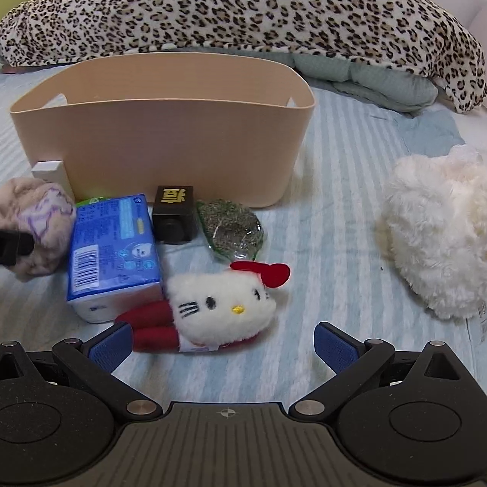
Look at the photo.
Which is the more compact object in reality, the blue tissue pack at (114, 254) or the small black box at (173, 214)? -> the small black box
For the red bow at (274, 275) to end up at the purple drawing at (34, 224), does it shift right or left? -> left
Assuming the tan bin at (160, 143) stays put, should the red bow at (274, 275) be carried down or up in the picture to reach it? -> up
